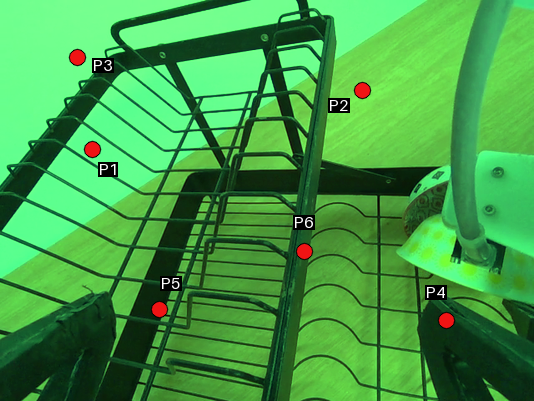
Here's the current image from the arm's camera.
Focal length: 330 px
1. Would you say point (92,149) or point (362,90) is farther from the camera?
Point (362,90)
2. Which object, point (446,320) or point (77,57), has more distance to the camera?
Point (77,57)
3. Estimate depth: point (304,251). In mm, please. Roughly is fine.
141 millimeters
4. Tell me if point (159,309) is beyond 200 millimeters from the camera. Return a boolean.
True
